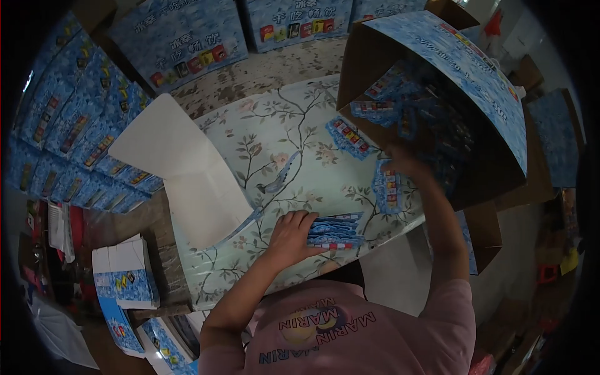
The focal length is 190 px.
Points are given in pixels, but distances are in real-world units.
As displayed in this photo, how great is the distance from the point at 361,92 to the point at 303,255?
0.520 m

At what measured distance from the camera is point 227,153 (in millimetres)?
522

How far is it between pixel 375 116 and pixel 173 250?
71.6 centimetres

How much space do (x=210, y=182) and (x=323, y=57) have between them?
61.9 centimetres

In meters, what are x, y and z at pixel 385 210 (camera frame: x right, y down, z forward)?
(0.229, 0.043, 0.469)

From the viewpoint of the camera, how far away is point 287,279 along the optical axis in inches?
16.87

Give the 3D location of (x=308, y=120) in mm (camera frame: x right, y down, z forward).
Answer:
(31, -214, 538)

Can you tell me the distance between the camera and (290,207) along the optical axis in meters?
0.482

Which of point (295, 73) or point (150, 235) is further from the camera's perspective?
point (295, 73)

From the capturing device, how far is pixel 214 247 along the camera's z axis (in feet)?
1.487

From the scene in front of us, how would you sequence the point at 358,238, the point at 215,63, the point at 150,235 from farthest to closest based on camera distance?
the point at 215,63
the point at 150,235
the point at 358,238

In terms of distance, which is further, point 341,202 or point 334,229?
point 341,202

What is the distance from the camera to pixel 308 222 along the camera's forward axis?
0.386 metres

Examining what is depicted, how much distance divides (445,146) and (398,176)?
227mm

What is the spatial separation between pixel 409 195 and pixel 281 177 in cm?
35.9

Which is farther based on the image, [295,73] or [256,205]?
[295,73]

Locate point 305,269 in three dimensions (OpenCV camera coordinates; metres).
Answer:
(0.017, 0.180, 0.433)

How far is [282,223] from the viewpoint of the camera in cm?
39.9

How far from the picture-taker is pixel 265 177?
1.648 ft

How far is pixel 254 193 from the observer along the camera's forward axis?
49.2cm

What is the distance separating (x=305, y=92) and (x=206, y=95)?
0.371 m

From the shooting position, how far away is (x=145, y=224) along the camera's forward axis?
0.462 m

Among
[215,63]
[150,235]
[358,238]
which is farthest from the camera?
[215,63]
